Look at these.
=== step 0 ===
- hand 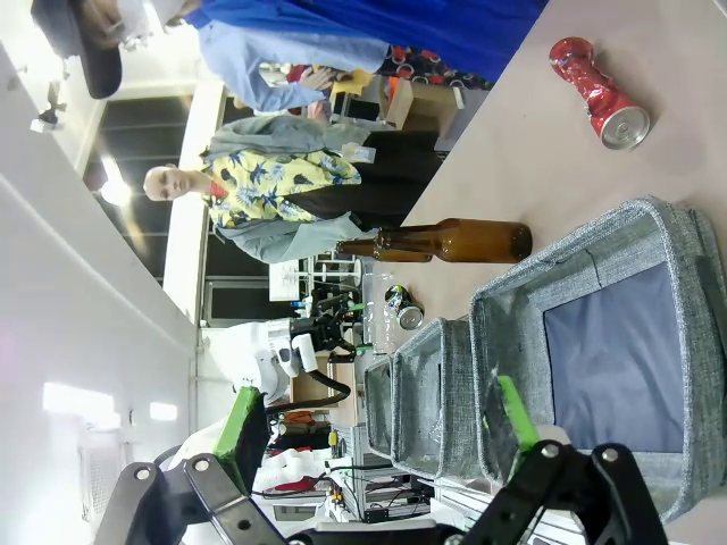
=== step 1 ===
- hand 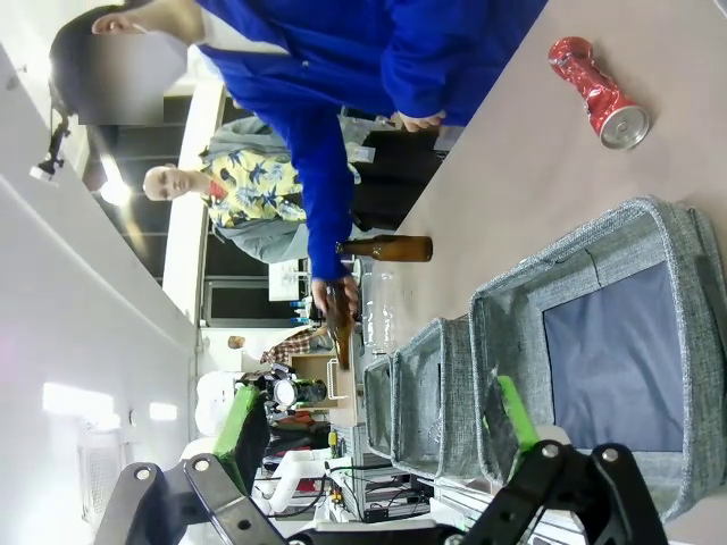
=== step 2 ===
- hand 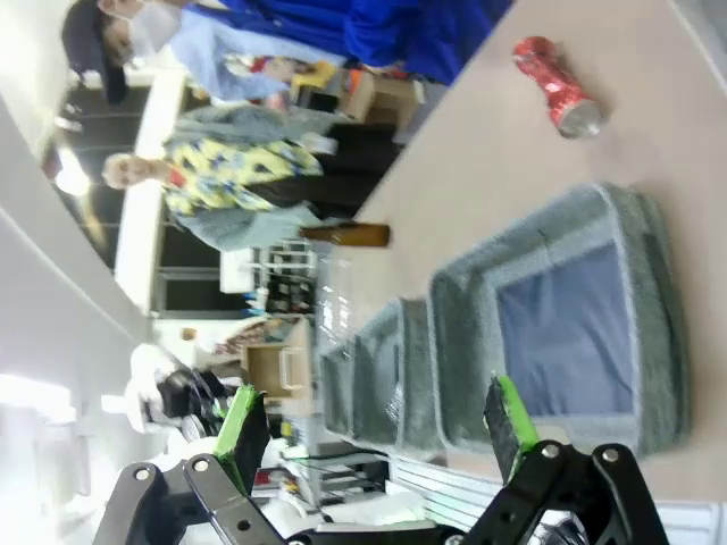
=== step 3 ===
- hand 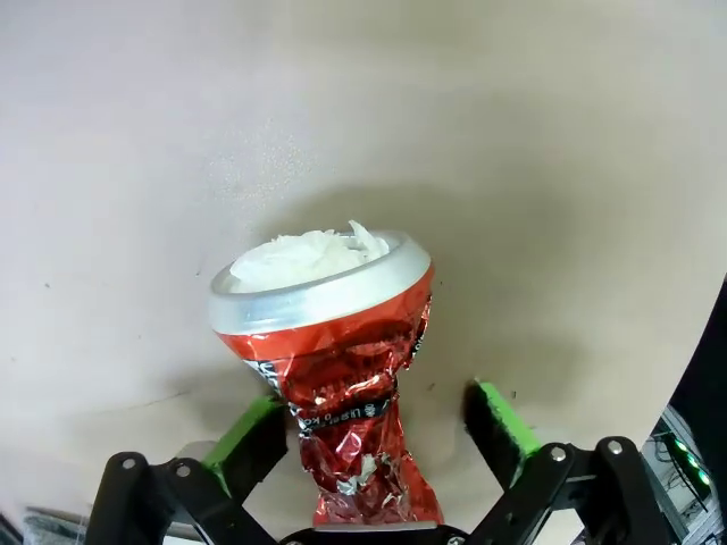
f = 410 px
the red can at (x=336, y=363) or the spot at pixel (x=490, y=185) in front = red can at (x=336, y=363)
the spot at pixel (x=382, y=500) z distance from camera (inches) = 4.0
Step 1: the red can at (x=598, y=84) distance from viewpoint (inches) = 11.8
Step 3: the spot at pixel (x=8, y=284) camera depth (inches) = 4.5
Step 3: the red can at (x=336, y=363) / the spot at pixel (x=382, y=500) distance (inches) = 1.8
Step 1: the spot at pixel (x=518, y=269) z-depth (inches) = 14.8
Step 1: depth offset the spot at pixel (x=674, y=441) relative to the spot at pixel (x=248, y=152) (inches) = -43.4
